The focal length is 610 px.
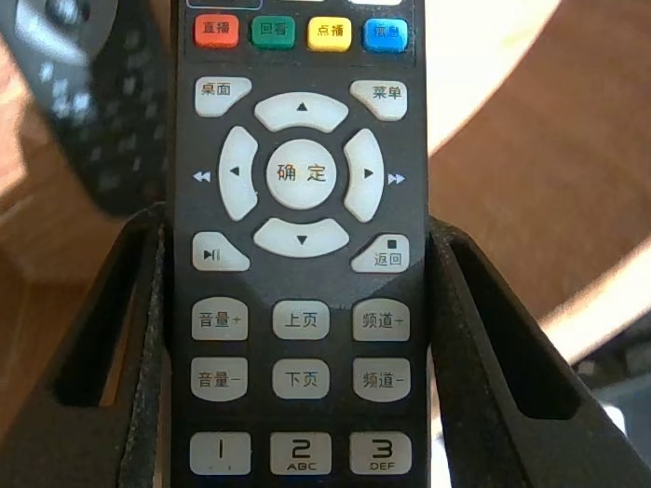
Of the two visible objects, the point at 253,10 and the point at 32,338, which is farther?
the point at 32,338

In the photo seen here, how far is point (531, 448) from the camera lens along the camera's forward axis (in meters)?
0.067

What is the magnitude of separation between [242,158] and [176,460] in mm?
48

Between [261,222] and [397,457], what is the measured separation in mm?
42

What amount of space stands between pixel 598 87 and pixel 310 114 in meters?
0.152

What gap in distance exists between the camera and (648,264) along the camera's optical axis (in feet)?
0.590

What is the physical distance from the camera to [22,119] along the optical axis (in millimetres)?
218

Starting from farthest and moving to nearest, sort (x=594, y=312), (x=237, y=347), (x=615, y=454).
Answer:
(x=594, y=312) > (x=237, y=347) > (x=615, y=454)

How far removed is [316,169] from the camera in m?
0.096

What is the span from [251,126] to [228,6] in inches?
0.77

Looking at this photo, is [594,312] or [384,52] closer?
[384,52]

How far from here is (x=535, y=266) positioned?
20.0 centimetres

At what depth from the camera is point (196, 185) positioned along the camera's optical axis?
9.3cm

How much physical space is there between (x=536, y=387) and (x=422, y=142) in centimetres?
4.1

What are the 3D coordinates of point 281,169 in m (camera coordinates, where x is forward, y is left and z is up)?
(0.096, 0.007, 0.012)

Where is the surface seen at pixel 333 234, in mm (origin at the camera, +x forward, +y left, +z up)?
(96, -1, 2)

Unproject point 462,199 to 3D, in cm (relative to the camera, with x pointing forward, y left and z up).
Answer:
(23.8, -5.0, 1.7)

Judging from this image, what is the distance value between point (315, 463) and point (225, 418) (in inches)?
0.60

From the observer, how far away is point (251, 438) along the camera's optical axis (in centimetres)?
9.1

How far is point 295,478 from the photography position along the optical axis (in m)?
0.092

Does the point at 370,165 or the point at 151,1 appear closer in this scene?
the point at 370,165

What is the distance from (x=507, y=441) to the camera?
68 mm

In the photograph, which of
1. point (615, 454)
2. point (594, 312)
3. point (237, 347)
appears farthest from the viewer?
point (594, 312)
